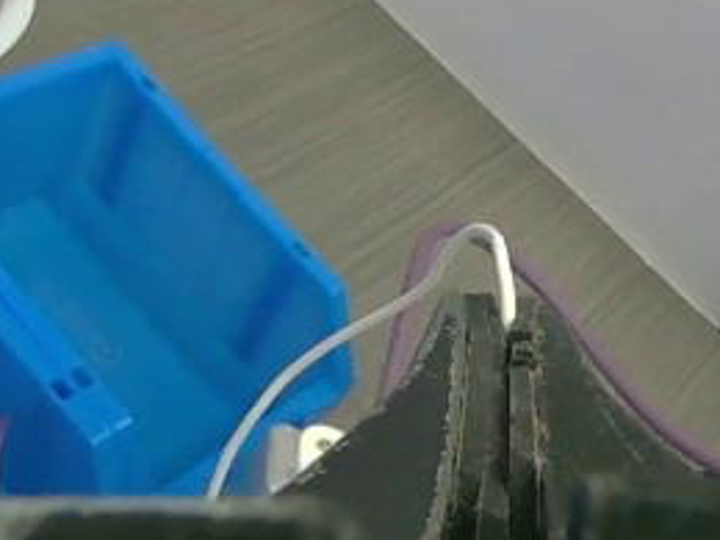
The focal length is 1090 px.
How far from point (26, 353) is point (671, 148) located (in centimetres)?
53.4

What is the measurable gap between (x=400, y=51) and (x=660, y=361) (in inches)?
13.22

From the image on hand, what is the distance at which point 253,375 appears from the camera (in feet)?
2.21

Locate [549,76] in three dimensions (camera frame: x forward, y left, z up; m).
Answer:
(0.899, -0.160, 0.164)

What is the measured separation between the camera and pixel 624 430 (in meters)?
0.09

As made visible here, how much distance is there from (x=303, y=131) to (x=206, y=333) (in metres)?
0.20

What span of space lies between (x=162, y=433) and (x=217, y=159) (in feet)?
0.51

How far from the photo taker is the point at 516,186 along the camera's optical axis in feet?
2.84

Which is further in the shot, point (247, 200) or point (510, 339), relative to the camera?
point (247, 200)

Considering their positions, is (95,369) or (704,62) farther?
(704,62)

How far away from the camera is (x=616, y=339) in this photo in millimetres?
805

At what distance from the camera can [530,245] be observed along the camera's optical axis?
83.2cm

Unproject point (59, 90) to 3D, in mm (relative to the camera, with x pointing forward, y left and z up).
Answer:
(628, 164, 101)

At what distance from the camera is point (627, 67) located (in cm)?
84.4

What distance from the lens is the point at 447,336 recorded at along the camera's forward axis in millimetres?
123

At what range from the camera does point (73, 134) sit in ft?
2.20

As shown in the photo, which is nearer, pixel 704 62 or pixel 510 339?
pixel 510 339
